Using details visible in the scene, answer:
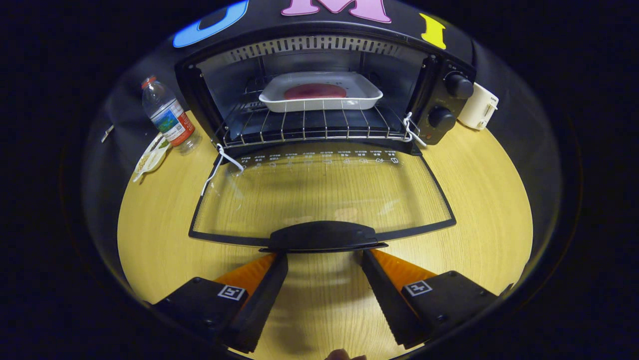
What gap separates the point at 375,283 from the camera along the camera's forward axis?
0.327 ft

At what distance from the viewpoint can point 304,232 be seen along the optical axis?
142mm

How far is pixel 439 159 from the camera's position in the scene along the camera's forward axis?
21.6cm

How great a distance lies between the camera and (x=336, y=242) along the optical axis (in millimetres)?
133

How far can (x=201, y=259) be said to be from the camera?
132mm

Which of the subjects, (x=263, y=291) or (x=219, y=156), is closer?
(x=263, y=291)

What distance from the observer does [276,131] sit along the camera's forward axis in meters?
0.185

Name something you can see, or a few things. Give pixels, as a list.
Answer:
- white baking dish [320, 97]
- small plate [149, 157]
- white appliance [478, 105]
- wire rack [309, 124]
- wooden table [479, 200]
- plastic water bottle [167, 114]

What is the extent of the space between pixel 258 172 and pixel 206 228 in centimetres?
10.5

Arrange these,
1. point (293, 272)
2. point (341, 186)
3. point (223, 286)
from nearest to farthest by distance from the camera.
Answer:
1. point (223, 286)
2. point (293, 272)
3. point (341, 186)

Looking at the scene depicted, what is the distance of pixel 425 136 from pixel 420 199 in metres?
0.103

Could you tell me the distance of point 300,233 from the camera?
14.1 centimetres

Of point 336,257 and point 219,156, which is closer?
point 336,257

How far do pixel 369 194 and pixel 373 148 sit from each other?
0.271ft

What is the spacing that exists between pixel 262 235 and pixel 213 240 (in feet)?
0.205

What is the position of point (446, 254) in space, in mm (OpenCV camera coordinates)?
(148, 94, 139)

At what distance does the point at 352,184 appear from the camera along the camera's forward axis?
187 millimetres

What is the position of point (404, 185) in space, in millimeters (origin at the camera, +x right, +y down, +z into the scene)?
(100, -1, 188)
